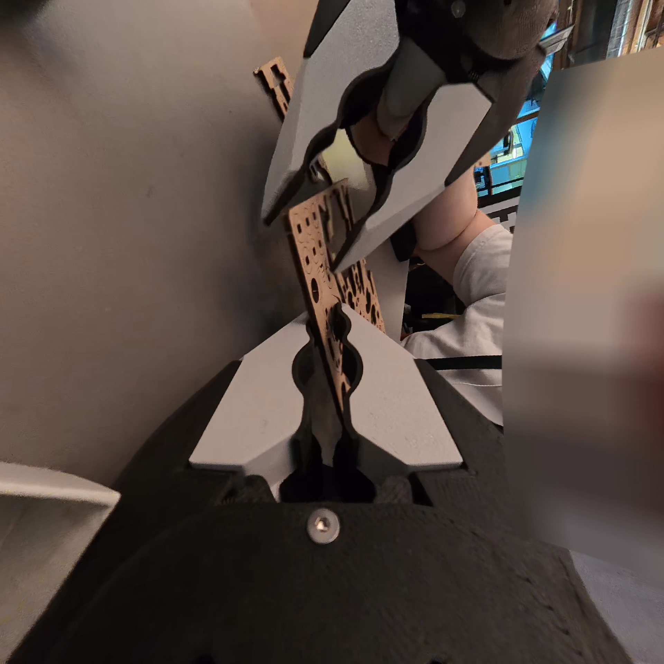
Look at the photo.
**Question:** how far away is the wooden sheet seen at [305, 251] from the point at [284, 45]
**Answer:** Just about 166 mm.

**Question:** Compute the depth of the wooden sheet seen at [305, 251] in camera coordinates.
**Answer:** About 109 mm from the camera.

**Question:** The point at [284, 45] is how far from the camera?
**Answer:** About 176 mm.

**Question:** Which object, the point at [72, 154] or the point at [219, 87], has more distance to the camera?
**Answer:** It would be the point at [219, 87].

**Question:** Depth reading at the point at [63, 643]?
**Answer:** 39 mm, roughly.

**Question:** In this picture, how far from the camera is the point at [352, 648]?
**Answer:** The point at [352, 648] sits about 38 mm away.

